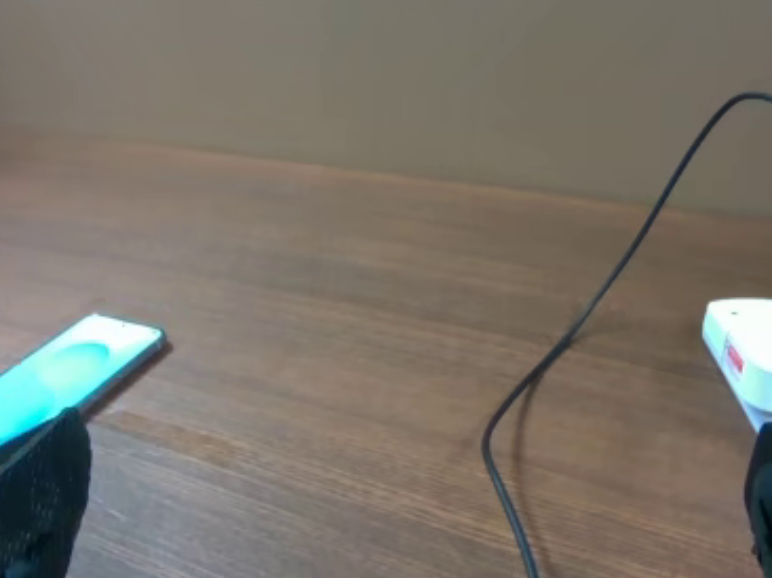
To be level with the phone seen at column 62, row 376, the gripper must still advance 24.8 centimetres.
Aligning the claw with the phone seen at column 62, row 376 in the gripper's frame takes 21.2 centimetres left and 18.8 centimetres down.
